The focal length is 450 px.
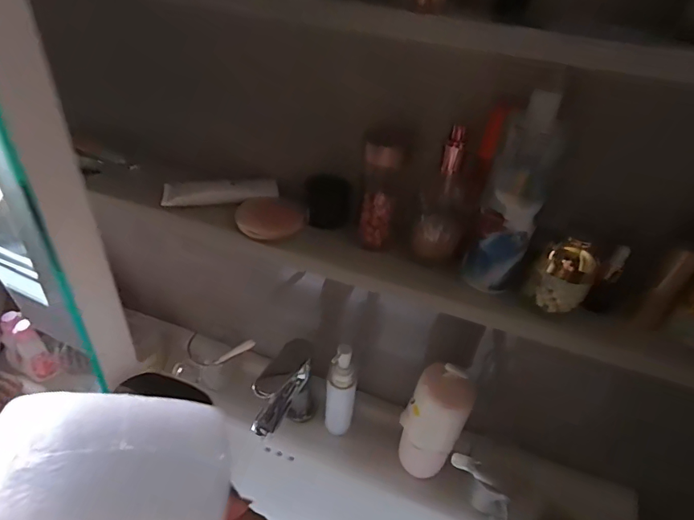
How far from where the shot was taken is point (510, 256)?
390 millimetres

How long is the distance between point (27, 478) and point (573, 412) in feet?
2.209

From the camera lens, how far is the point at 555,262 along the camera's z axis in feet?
1.225

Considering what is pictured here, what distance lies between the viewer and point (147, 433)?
0.442 feet

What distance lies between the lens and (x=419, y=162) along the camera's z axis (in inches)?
17.51

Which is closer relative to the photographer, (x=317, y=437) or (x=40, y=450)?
(x=40, y=450)

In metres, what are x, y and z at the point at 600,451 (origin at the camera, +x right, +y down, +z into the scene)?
(0.340, 0.257, 0.598)

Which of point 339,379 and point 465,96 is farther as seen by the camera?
point 339,379

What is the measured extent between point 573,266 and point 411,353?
36.3 centimetres

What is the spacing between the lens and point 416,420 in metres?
0.563

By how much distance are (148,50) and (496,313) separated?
462 millimetres

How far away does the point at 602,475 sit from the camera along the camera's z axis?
0.590 metres

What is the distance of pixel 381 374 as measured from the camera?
0.700m

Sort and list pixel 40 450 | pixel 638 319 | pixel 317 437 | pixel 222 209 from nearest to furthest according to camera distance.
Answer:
pixel 40 450
pixel 638 319
pixel 222 209
pixel 317 437

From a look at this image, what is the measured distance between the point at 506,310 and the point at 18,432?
16.21 inches

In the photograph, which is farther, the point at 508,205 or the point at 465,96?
the point at 465,96

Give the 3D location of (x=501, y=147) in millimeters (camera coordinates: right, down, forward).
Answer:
(125, -91, 361)

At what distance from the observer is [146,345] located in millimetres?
721

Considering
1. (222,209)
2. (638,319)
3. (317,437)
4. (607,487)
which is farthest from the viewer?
(317,437)

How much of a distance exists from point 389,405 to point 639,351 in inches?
14.83

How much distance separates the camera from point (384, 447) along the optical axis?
67.5 centimetres

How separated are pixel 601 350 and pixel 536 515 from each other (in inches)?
12.17

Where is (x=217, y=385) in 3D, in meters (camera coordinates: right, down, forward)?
(-0.203, 0.197, 0.699)
